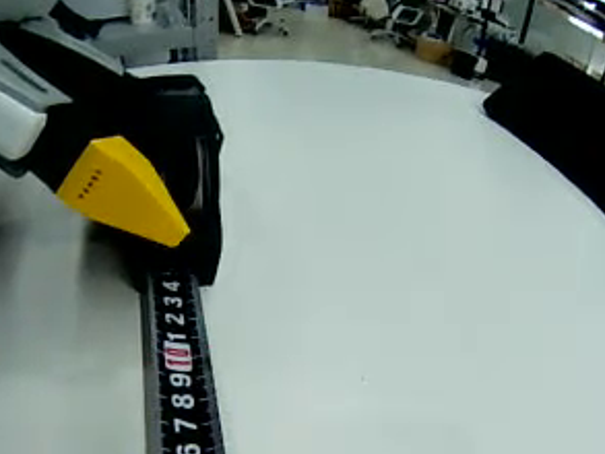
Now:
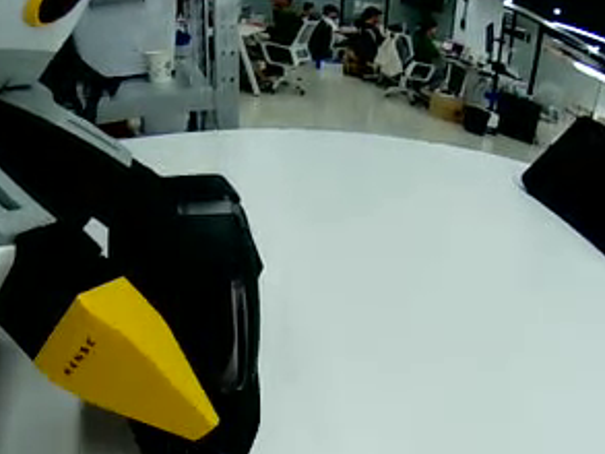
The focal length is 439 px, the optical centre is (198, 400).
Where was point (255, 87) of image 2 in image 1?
[237, 28]
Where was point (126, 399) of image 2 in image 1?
[122, 213]
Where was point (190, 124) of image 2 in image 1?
[171, 60]
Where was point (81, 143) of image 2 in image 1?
[85, 58]
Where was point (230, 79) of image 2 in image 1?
[209, 19]
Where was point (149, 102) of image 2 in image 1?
[131, 41]
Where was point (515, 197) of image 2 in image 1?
[481, 125]
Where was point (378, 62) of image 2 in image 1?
[364, 5]
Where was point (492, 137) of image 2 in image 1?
[479, 81]
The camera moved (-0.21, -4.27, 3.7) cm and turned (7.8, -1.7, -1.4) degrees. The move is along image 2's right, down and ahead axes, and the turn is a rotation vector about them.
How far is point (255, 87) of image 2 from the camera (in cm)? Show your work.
Same point in image 1: (237, 28)
Lens distortion: too large to triangulate
Depth ~ 330.6 cm
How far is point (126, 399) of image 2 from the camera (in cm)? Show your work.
Same point in image 1: (122, 213)
Lens distortion: too large to triangulate
Depth ~ 11.4 cm
